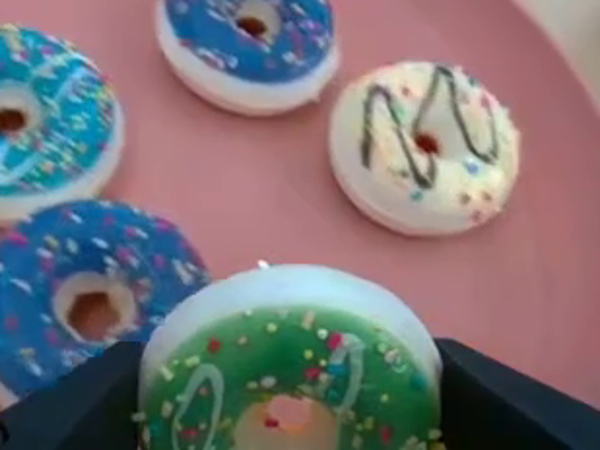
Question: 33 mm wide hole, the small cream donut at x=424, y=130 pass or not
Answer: no

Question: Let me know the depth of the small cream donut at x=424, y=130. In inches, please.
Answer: 6.0 in

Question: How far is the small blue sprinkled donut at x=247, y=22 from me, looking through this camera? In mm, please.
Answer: 161 mm

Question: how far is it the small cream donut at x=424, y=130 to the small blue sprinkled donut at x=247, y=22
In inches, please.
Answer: 2.1 in

